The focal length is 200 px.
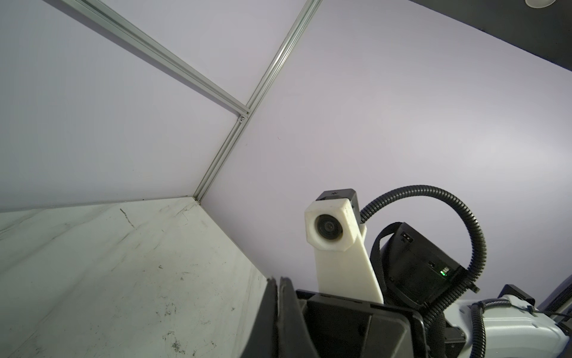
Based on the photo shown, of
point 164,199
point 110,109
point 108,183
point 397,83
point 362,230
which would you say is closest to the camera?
point 362,230

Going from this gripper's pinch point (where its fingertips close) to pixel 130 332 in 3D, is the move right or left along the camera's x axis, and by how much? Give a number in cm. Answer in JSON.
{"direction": "left", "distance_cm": 25.8}

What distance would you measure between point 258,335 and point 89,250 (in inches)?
20.66

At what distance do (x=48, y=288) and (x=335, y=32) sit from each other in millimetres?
923

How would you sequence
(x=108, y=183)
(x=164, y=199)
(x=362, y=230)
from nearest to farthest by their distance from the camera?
(x=362, y=230) < (x=108, y=183) < (x=164, y=199)

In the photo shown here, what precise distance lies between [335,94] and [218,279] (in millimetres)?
654

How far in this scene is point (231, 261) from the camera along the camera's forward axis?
2.117 feet

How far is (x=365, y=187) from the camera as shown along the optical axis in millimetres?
657

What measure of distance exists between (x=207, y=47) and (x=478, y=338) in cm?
68.0

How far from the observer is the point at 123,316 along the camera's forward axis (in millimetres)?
357

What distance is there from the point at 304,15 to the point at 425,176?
64.0cm

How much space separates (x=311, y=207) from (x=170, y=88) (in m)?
0.520

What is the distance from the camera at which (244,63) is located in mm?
635

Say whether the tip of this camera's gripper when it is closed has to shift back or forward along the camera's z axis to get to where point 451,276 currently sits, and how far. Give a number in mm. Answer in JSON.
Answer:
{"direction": "forward", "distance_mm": 81}

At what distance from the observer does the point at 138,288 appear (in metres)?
0.412

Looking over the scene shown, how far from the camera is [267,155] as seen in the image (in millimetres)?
770

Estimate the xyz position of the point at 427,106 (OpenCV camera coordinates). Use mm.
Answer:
(439, -196, 600)

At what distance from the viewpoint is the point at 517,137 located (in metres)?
0.531

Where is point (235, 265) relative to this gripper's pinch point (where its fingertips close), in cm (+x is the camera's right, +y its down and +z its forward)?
(-14.5, 21.6, 55.3)

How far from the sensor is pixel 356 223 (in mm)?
139

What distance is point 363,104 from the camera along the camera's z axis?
0.659 m

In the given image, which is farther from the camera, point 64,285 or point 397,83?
point 397,83

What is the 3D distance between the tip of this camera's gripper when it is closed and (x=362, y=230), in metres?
0.087

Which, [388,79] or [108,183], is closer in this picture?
[108,183]

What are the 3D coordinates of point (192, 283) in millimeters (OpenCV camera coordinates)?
(-217, 248, 496)

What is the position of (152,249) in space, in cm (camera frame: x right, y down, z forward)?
(-32.2, 17.2, 50.5)

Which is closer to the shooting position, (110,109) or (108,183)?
(110,109)
